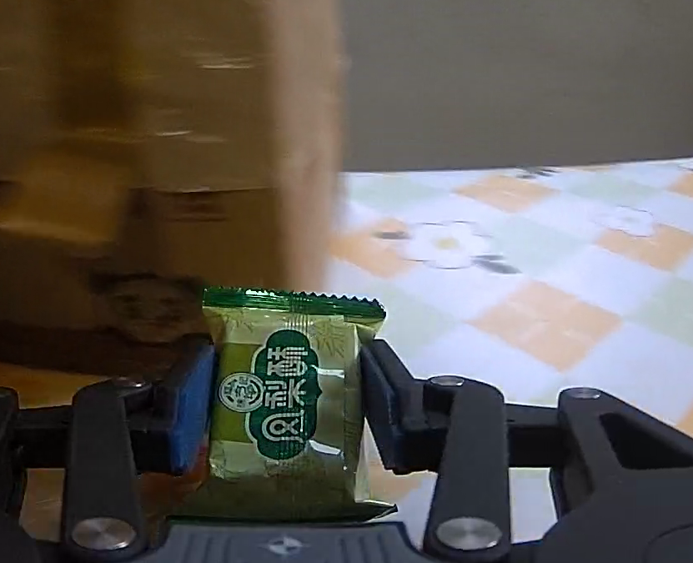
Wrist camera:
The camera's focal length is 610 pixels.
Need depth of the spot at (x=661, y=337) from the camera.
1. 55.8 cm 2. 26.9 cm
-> 2
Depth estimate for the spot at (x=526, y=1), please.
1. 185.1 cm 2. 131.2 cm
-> 2
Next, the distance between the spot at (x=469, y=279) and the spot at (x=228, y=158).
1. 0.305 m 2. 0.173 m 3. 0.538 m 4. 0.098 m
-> 2
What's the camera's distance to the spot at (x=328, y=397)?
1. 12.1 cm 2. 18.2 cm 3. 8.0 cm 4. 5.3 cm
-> 1
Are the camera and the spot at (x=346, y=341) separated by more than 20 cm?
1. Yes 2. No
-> 2
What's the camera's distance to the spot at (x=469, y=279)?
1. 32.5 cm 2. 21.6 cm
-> 1
